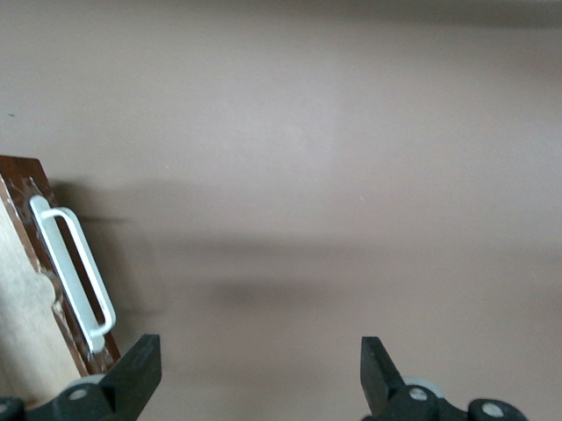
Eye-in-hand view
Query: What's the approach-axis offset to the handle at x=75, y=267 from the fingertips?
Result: Around 0.268 m
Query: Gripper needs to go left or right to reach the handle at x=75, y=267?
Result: Left
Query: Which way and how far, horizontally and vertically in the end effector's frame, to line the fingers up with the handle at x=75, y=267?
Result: Left: 0.255 m and down: 0.061 m
